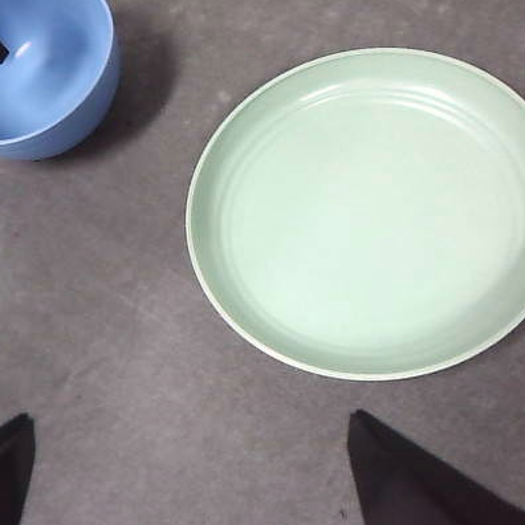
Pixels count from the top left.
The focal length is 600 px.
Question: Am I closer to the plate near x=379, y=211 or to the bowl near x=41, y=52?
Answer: plate

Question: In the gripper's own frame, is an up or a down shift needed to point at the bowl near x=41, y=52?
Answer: up

